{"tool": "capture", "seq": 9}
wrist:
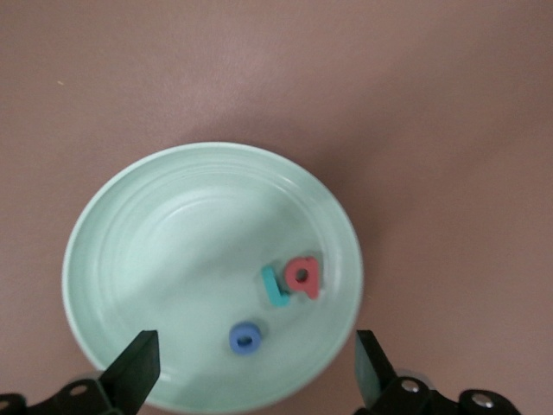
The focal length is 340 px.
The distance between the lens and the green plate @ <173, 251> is 23.5 cm.
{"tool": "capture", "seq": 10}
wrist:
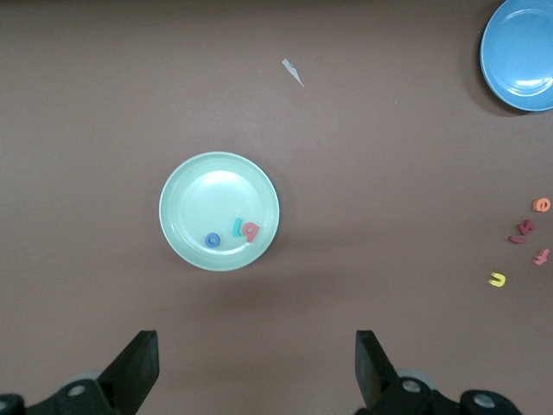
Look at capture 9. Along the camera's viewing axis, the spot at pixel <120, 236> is 22.6 cm out.
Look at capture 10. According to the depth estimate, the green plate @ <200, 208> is 57.1 cm from the camera.
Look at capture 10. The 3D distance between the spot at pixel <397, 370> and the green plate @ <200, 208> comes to 47.1 cm.
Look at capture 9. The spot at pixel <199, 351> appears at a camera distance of 25.3 cm.
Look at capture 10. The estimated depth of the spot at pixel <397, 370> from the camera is 62.3 cm.
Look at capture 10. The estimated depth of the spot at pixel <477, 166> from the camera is 59.3 cm.
